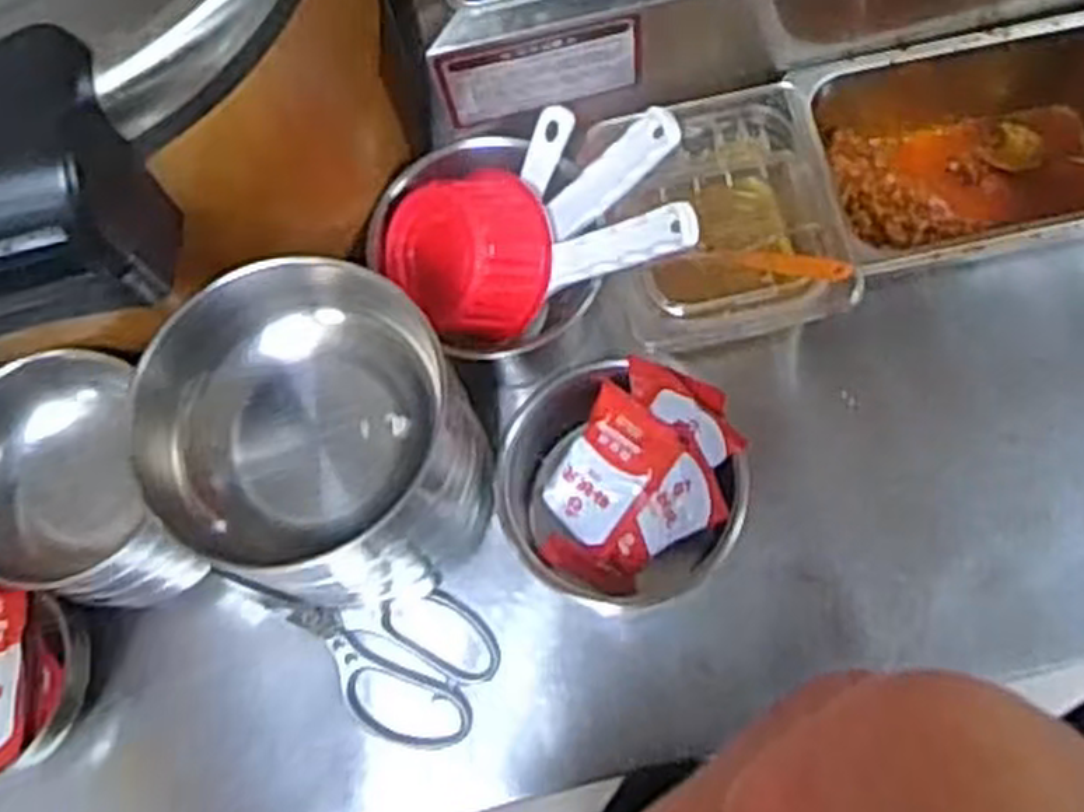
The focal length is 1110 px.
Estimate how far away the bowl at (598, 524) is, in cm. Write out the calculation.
Opposite edges: (495, 484), (747, 484)
Real size ≈ 16.8 cm
Size in pixels = 747 − 495 = 252 px
Depth = focal length × real size / size in pixels = 1110 × 16.8 / 252 = 74.0 cm
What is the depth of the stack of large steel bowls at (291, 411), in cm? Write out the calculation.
Opposite edges: (133, 440), (488, 440)
Real size ≈ 21.4 cm
Size in pixels = 488 − 133 = 355 px
Depth = focal length × real size / size in pixels = 1110 × 21.4 / 355 = 66.9 cm
